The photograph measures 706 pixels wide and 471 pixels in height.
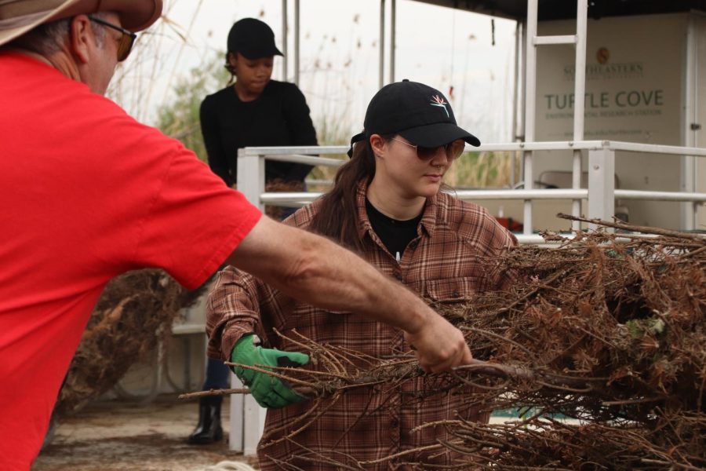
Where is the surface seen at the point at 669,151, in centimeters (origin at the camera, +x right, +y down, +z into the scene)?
(140, -37, 502)

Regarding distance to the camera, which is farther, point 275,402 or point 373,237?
point 373,237

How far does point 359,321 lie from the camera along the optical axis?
10.4ft

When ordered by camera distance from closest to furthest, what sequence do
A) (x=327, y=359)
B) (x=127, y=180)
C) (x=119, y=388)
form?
(x=127, y=180) < (x=327, y=359) < (x=119, y=388)

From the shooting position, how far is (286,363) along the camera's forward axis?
2.69m

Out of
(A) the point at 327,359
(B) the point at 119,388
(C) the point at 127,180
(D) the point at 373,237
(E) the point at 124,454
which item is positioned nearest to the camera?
(C) the point at 127,180

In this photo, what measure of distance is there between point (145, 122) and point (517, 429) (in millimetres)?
6905

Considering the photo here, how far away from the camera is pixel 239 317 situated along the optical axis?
9.98ft

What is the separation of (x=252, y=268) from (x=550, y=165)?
7.08m

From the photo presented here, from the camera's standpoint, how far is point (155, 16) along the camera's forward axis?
7.86 feet

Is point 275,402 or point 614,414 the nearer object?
point 614,414

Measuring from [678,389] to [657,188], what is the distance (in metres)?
6.47

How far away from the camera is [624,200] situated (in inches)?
328

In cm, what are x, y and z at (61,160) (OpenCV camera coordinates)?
(-49, -13, 192)

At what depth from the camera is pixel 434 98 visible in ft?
11.0

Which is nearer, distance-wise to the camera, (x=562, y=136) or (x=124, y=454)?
(x=124, y=454)

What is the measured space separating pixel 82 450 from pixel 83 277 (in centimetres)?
467

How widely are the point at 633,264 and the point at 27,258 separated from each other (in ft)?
3.71

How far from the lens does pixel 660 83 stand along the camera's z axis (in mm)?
8312

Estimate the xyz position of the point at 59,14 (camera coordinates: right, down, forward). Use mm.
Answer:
(-542, -408, 2092)

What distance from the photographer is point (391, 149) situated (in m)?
3.32

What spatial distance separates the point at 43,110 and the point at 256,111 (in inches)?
174

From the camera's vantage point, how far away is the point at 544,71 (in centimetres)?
895
